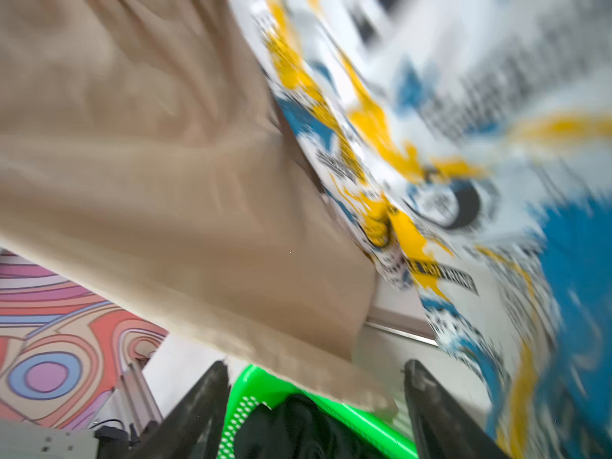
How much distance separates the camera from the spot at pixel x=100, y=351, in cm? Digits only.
63.8
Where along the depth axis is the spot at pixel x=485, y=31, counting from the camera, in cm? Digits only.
6.6
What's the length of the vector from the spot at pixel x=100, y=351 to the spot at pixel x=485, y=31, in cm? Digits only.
85.3
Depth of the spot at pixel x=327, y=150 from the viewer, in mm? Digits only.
244
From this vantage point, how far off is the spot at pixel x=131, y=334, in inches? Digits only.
26.7
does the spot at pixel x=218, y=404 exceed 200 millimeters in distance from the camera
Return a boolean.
False
